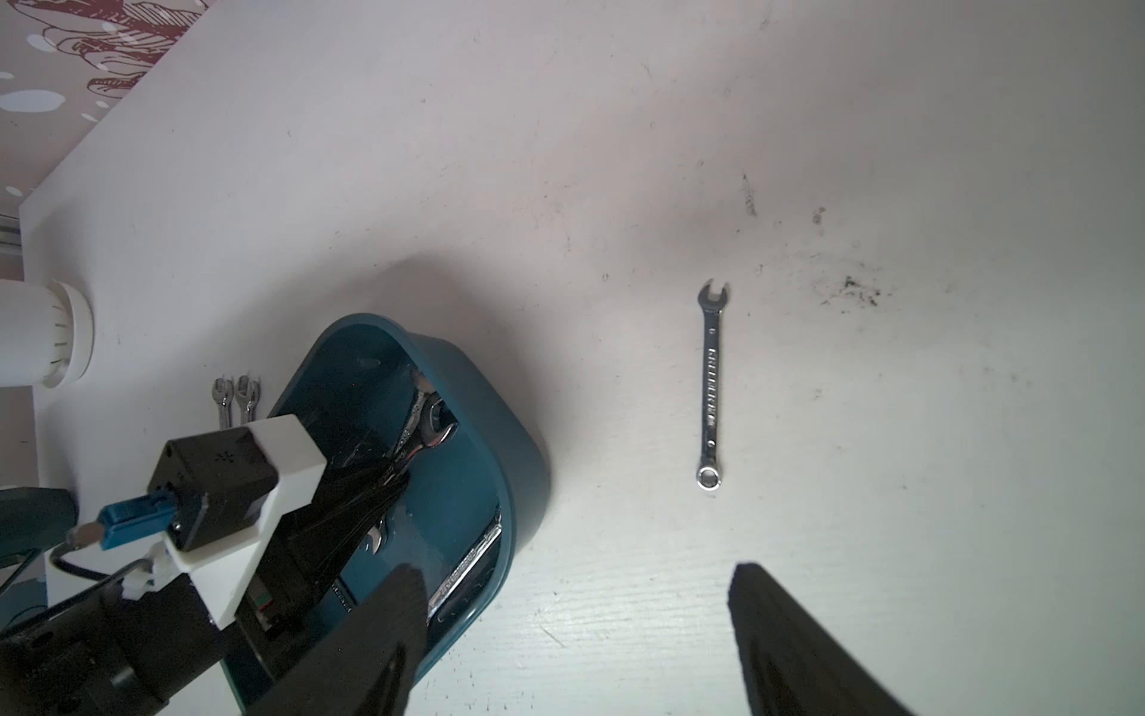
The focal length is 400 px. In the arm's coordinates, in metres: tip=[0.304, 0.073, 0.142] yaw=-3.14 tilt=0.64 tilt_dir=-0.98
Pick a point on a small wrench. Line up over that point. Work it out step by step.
Small wrench: at (709, 471)
Going straight down, the gripper lands at: (669, 468)
Error right in the image ≈ 0.021 m
Error up in the image ≈ 0.001 m
Image right, in the arm's axes = (cos(yaw), sin(yaw)) = (cos(-3.14), sin(-3.14)) = (-1.000, -0.002)
Image up, in the arm's axes = (-sin(yaw), cos(yaw)) = (0.002, -1.000)
Move = error right × image right + error up × image up = 0.021 × (-1.000, -0.002) + 0.001 × (0.002, -1.000) = (-0.021, -0.001) m
New position = tip + move = (0.304, 0.073) + (-0.021, -0.001) = (0.283, 0.072) m
Length of the move = √((-0.021)² + (-0.001)²) = 0.021 m
Lined up before moving (within 0.02 m)? 0.021 ≥ 0.02, so no
